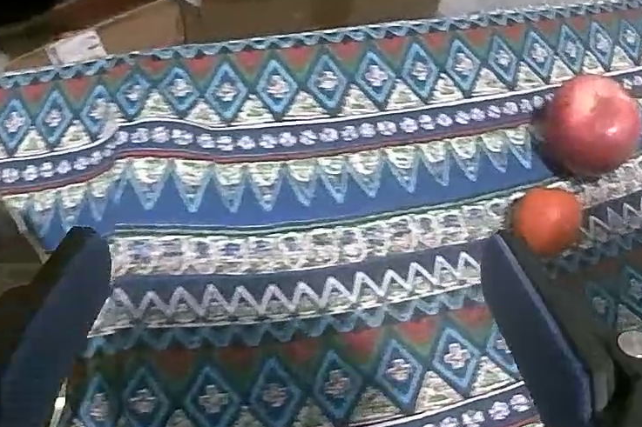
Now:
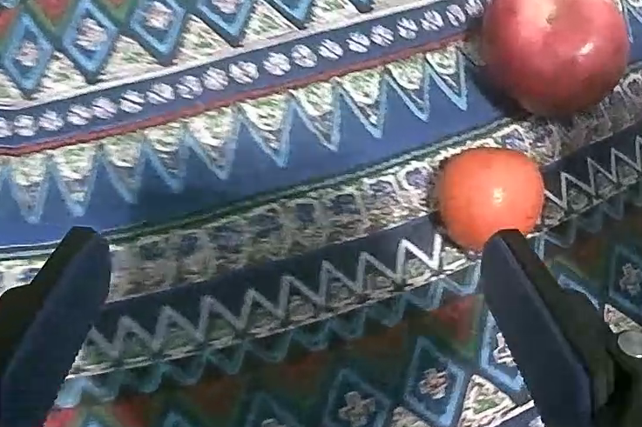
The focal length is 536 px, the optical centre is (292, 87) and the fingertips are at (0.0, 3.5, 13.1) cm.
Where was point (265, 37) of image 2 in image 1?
[401, 106]
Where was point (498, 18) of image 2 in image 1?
[557, 107]
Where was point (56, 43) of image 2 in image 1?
[250, 88]
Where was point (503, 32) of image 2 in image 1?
[560, 116]
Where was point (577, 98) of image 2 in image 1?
[604, 163]
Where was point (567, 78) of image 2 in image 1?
[600, 148]
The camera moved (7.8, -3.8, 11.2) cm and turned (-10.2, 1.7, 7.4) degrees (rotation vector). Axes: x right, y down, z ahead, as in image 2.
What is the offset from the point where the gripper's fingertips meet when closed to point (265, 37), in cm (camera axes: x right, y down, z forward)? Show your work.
Match in image 1: (401, 106)
Lens distortion: small
With the camera's turn undone = (401, 106) rotated by (10.2, -1.7, -7.4) degrees = (381, -3)
Shift in x = 381 − 265 = 116 px
Pixels from centre = 381 − 292 = 89 px
Depth = (focal length × move right − pixels from centre × move ahead) / shift = (536 × 7.8 − 89 × 11.2) / 116 = (4180.8 − 996.8) / 116 = 3184 / 116 = 27.4 cm
Right of the camera = (x − centre x) × depth / focal length = (265 − 292) × 27.4 / 536 = -1.4 cm
Down from the camera = (y − centre y) × depth / focal length = (37 − 87) × 27.4 / 536 = -2.6 cm
Offset = (right, down, depth) − fingertips = (-1.4, -2.6, 27.4) − (0.0, 3.5, 13.1) = (-1.4, -6.1, 14.3) cm
Would closing now pinch that exact spot? no
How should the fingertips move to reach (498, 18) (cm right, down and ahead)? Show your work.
Match in image 1: (557, 107)
Lens distortion: too large to triangulate
Depth ≈ 22.9 cm
Right of the camera ≈ 9.3 cm
Down from the camera ≈ -3.1 cm
Offset = (right, down, depth) − fingertips = (9.3, -3.1, 22.9) − (0.0, 3.5, 13.1) = (9.3, -6.6, 9.8) cm
Would closing now pinch that exact spot? no
